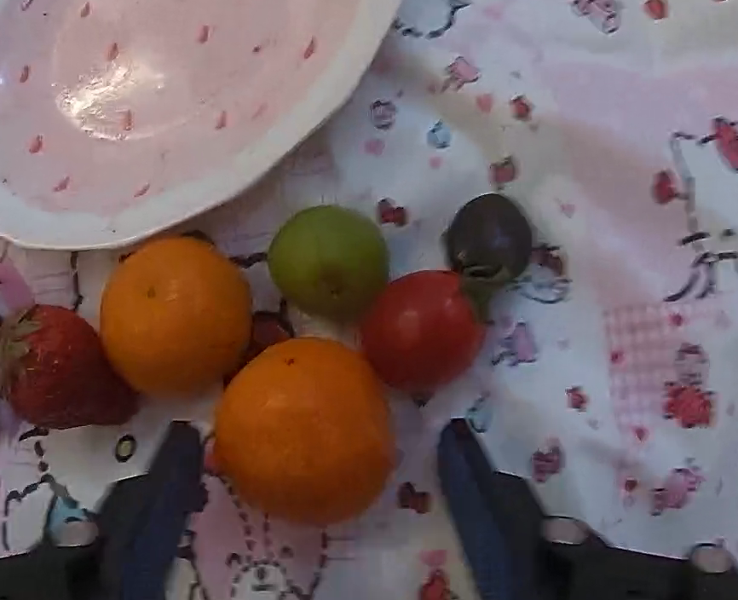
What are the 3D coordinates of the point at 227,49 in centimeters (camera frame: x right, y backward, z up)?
(-5.0, -17.1, 9.2)

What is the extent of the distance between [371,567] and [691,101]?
16.1cm

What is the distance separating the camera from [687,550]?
0.364ft

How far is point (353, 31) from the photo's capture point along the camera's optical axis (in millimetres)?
146

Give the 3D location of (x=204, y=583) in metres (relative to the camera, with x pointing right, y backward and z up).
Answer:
(-0.044, -0.125, -0.078)

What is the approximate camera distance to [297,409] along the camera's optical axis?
103mm

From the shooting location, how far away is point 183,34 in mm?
174

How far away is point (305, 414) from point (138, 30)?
0.559ft

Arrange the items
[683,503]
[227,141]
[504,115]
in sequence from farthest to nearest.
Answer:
[227,141]
[504,115]
[683,503]

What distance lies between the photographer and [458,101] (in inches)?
5.62

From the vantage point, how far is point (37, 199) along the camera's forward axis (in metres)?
0.157

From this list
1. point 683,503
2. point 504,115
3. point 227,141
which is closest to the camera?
point 683,503

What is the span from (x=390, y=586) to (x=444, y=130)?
12.6 centimetres

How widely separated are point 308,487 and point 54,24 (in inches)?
8.71

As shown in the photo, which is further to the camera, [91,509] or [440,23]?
[440,23]

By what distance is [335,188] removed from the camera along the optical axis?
5.99 inches

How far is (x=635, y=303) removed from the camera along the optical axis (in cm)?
12.8

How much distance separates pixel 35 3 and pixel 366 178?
0.183 meters

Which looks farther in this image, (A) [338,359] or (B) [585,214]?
(B) [585,214]

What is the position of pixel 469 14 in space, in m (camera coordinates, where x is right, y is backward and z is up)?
(0.034, -0.150, 0.092)

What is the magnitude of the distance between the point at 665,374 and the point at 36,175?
0.217 m

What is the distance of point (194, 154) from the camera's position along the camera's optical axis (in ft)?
0.536

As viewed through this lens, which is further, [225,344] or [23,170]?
[23,170]
